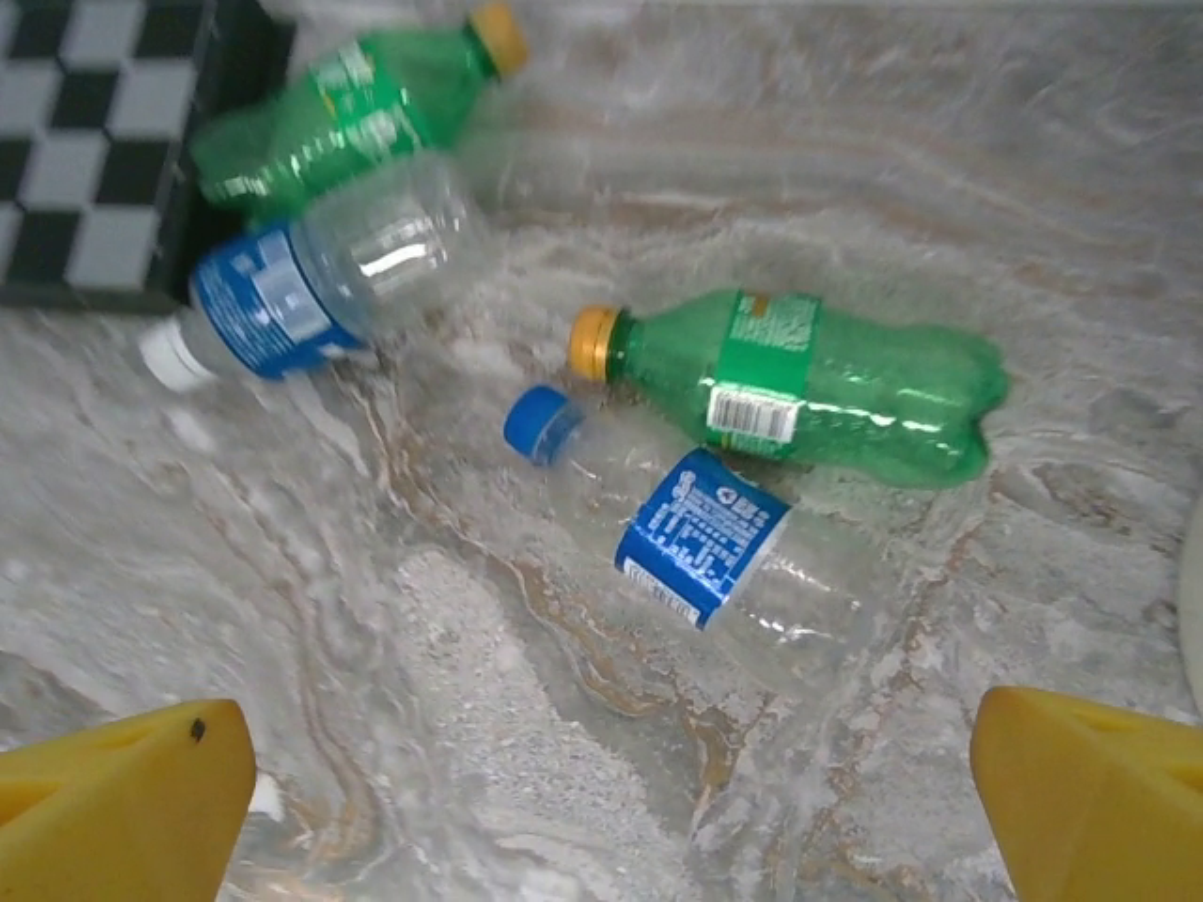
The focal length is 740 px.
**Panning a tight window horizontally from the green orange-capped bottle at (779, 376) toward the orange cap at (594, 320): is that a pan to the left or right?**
left

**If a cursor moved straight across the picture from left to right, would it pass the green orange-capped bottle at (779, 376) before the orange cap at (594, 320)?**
no

